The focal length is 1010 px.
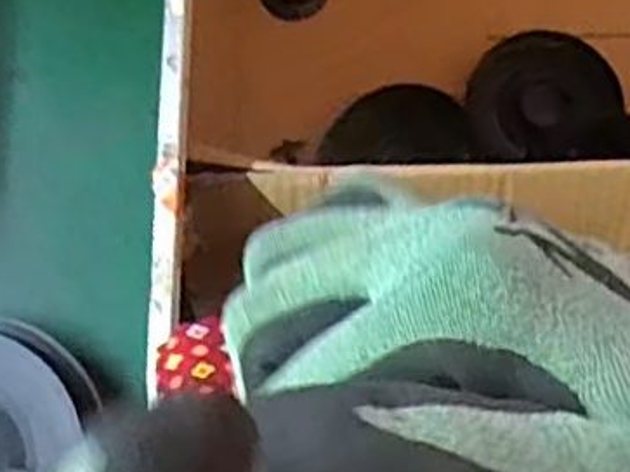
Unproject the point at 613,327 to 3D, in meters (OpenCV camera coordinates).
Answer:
(0.053, 0.016, 0.181)

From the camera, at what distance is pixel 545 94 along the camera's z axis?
0.814 metres

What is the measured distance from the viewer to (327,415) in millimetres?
165

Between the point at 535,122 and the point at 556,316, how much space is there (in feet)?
2.164

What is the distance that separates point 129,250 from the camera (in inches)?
17.12

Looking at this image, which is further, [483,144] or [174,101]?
[483,144]

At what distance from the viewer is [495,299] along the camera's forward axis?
17.9 centimetres

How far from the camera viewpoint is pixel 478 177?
1.563ft

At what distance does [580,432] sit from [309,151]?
69.0 cm

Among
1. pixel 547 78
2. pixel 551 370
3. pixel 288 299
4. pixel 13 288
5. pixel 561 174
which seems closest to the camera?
pixel 551 370

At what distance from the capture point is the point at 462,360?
0.179 meters

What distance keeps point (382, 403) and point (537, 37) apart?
686 mm

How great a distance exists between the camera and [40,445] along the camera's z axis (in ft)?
1.295

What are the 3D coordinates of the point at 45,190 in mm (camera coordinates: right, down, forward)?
(-120, -20, 446)

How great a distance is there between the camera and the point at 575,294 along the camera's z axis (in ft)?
0.600

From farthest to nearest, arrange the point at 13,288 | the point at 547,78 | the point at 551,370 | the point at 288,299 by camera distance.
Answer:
the point at 547,78
the point at 13,288
the point at 288,299
the point at 551,370

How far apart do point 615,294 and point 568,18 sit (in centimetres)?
75.5

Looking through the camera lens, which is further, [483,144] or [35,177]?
[483,144]

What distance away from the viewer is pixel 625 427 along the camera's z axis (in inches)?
6.74

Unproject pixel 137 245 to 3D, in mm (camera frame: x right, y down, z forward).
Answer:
(-77, 4, 436)

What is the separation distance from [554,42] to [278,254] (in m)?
0.635

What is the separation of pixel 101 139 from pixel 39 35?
0.061 m

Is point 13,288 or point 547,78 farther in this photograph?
point 547,78
